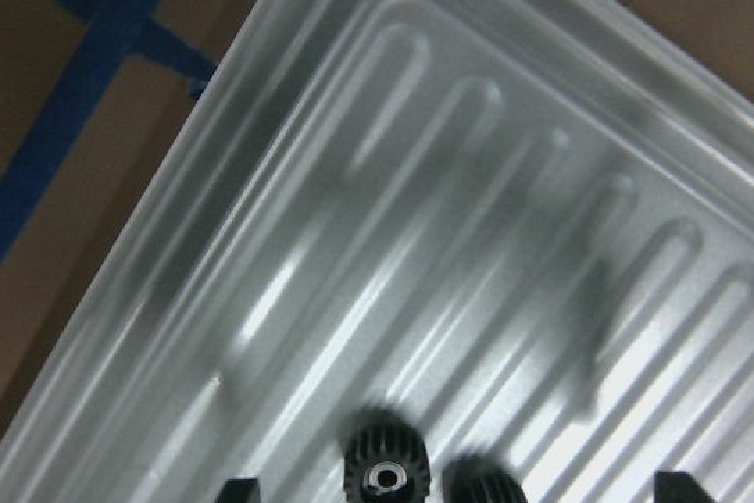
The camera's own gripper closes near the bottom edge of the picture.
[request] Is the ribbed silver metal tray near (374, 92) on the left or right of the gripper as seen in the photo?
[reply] Left
